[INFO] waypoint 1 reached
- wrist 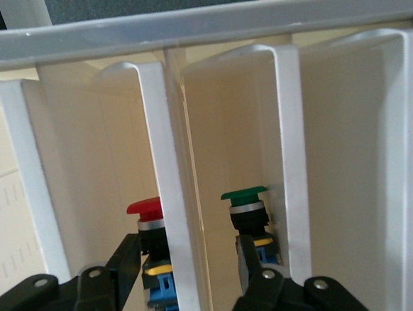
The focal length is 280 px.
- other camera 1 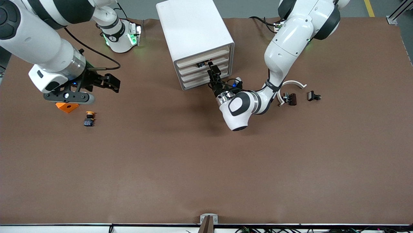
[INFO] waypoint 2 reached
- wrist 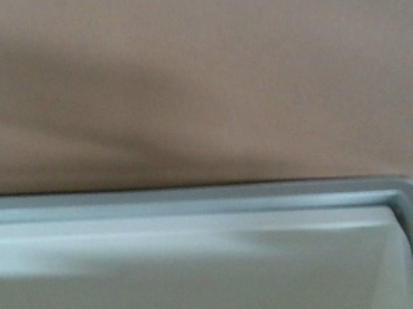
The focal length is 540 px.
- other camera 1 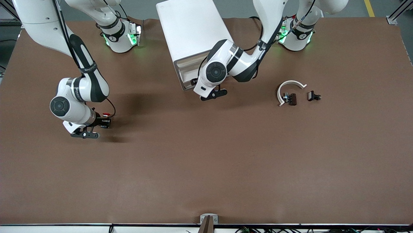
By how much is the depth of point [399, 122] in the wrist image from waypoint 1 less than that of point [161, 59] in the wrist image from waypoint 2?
3.0 inches
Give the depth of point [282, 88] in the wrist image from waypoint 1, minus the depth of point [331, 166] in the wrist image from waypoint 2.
-5.1 inches
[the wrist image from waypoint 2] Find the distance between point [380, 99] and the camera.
9.6 inches
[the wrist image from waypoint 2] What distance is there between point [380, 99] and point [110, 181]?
5.3 inches
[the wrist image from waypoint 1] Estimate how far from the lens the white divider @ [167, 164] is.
5.4 inches
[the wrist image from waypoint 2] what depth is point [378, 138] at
10.1 inches
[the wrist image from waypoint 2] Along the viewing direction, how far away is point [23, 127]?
9.8 inches
